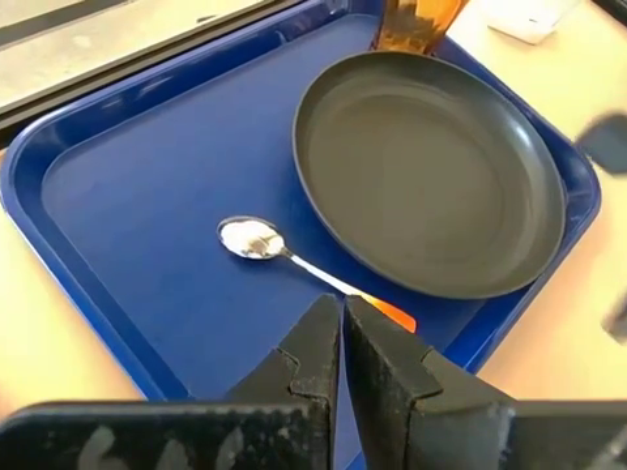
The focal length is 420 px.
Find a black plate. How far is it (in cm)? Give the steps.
Position in the image: (430, 176)
Edge pixels: (307, 92), (549, 261)
Apparent size = √((549 − 307)² + (261 − 92)²) = 295 px
Real size ≈ 24.7 cm
Distance = focal length × real size ÷ apparent size = 420 × 24.7 ÷ 295 = 35.2 cm
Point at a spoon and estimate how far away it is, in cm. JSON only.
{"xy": [254, 242], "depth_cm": 32.7}
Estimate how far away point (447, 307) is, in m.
0.341
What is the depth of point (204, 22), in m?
0.416
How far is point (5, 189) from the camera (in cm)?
29.5
